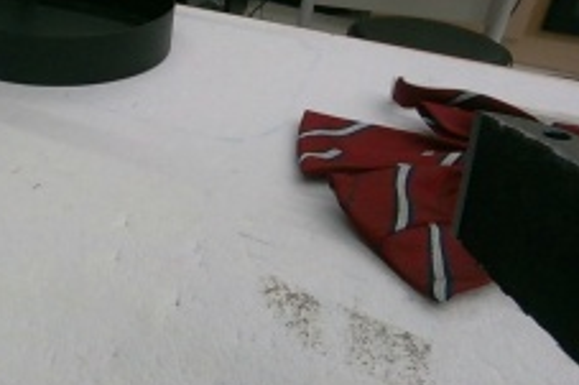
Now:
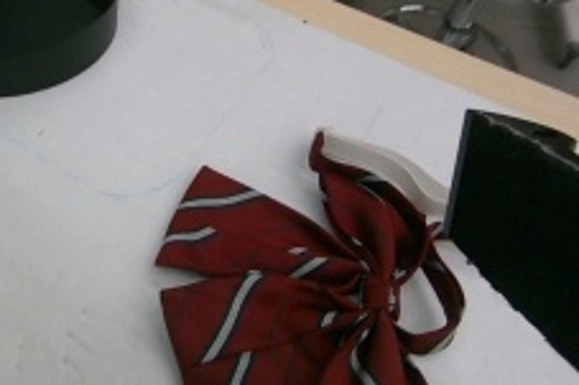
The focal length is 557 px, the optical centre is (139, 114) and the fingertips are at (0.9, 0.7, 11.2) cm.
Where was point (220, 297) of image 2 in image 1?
[384, 183]
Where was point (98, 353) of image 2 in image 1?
[279, 245]
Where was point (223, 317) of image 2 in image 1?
[395, 197]
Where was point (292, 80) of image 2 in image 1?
[345, 64]
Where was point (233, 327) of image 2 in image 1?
[409, 204]
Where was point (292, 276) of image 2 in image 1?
[441, 165]
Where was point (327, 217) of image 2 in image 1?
[437, 132]
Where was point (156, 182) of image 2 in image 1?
[265, 128]
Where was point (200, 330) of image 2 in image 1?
[380, 208]
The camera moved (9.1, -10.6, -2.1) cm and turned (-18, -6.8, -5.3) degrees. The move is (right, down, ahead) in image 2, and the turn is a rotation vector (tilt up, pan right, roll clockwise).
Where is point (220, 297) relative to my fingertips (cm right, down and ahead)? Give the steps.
Same point in image 1: (384, 183)
Lens distortion: small
Without the rotation = (384, 183) rotated by (18, 6.8, 5.3) degrees = (470, 33)
Disparity in y = 33 − 297 = -264 px
Pixels from centre = 33 − 114 = -81 px
Depth = (focal length × move down − pixels from centre × move ahead) / disparity = (557 × (-10.6) − (-81) × (-2.1)) / (-264) = (-5904.2 − 170.1) / (-264) = -6074.3 / (-264) = 23.0 cm
Right of the camera = (x − centre x) × depth / focal length = (220 − 139) × 23.0 / 557 = 3.3 cm
Down from the camera = (y − centre y) × depth / focal length = (297 − 114) × 23.0 / 557 = 7.6 cm
From the fingertips = (right, down, depth) − fingertips = (3.3, 7.6, 23.0) − (0.9, 0.7, 11.2) = (2.4, 6.9, 11.8) cm
If I closed now, would that point be between the fingertips? no
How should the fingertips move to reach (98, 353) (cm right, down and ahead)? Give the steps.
Same point in image 1: (279, 245)
Lens distortion: small
Without the rotation = (279, 245) rotated by (18, 6.8, 5.3) degrees = (342, 85)
Disparity in y = 85 − 353 = -268 px
Pixels from centre = 85 − 114 = -29 px
Depth = (focal length × move down − pixels from centre × move ahead) / disparity = (557 × (-10.6) − (-29) × (-2.1)) / (-268) = (-5904.2 − 60.9) / (-268) = -5965.1 / (-268) = 22.3 cm
Right of the camera = (x − centre x) × depth / focal length = (98 − 139) × 22.3 / 557 = -1.6 cm
Down from the camera = (y − centre y) × depth / focal length = (353 − 114) × 22.3 / 557 = 9.6 cm
From the fingertips = (right, down, depth) − fingertips = (-1.6, 9.6, 22.3) − (0.9, 0.7, 11.2) = (-2.5, 8.9, 11.1) cm
If I closed now, would that point be between the fingertips? no
